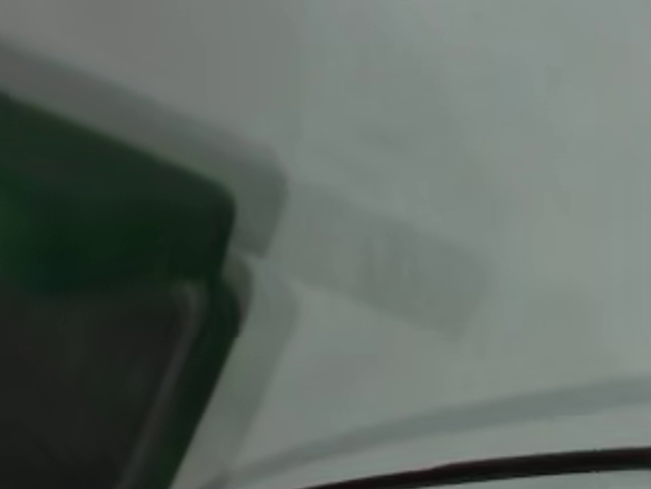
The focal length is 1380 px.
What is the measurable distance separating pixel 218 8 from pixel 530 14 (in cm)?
7.3

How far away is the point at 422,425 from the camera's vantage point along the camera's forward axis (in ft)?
0.955

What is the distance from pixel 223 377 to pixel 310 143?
55mm

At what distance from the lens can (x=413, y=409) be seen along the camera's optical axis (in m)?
0.292

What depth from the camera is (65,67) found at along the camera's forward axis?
33.5cm

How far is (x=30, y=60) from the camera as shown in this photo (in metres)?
0.338

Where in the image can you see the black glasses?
(475, 474)

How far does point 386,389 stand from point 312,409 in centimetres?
1.7

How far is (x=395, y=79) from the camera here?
1.016ft

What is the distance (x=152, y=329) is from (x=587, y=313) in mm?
94

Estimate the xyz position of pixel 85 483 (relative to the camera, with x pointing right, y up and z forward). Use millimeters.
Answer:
(-51, -52, 306)

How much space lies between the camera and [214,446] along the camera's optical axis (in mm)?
304

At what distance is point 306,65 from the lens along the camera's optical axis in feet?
1.041

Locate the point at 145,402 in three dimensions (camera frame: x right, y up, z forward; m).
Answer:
(-0.039, -0.034, 0.304)

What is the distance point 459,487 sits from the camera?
0.286 m
